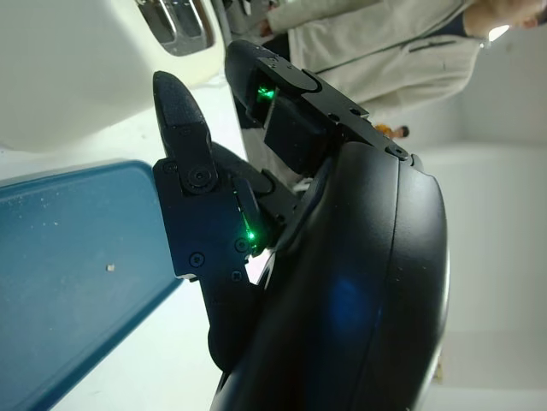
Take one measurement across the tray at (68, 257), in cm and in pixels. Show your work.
Real size: about 19.0 cm
Edges: (90, 168), (90, 371)
Size in pixels = 371 - 168 = 203 px
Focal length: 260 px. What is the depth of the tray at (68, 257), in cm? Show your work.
Distance = focal length * real size / size in pixels = 260 * 19.0 / 203 = 24.3 cm
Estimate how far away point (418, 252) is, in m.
0.059
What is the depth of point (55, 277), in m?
0.216
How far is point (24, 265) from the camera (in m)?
0.198
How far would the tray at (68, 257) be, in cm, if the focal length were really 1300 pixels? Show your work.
Distance = focal length * real size / size in pixels = 1300 * 19.0 / 203 = 121.7 cm
